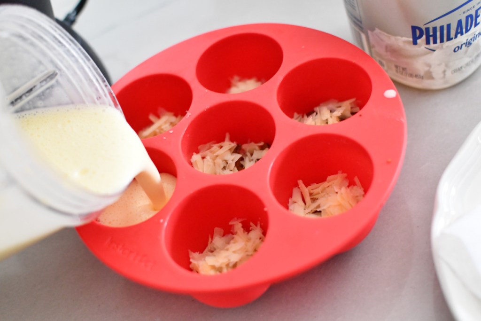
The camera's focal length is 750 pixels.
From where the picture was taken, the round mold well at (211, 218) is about 17.0 inches away.
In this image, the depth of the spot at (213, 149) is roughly 18.2 inches.
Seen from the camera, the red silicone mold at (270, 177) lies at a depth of 16.4 inches.
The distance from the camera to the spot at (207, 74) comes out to 19.4 inches.
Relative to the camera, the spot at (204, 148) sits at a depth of 18.3 inches.
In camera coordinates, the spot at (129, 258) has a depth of 15.5 inches.
